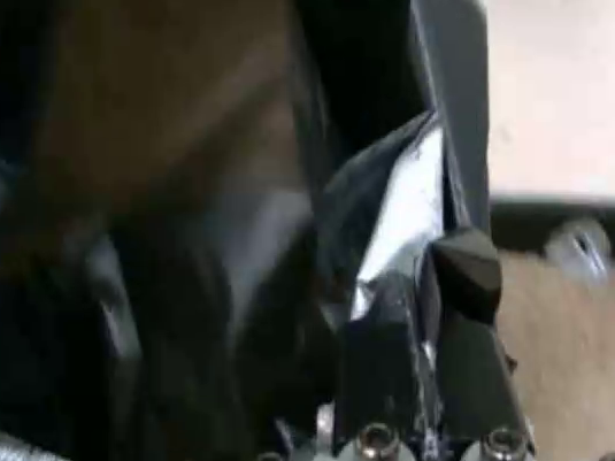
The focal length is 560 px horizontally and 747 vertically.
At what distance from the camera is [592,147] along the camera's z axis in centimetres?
47.5

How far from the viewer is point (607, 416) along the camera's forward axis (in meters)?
0.436

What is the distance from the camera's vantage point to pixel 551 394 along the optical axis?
1.506 feet

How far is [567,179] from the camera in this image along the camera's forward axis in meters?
0.505

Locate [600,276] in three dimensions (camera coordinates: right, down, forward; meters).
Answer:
(0.286, 0.033, 0.511)

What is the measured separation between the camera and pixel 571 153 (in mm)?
487

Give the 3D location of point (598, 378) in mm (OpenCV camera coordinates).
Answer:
(255, 97, 455)

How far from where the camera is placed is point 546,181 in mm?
513

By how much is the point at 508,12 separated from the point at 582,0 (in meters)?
0.056

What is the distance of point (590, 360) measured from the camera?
1.531 ft

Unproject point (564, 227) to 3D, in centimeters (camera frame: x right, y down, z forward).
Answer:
(25.3, -0.3, 52.1)

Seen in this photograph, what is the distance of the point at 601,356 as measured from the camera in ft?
1.526

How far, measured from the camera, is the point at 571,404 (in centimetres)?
44.9
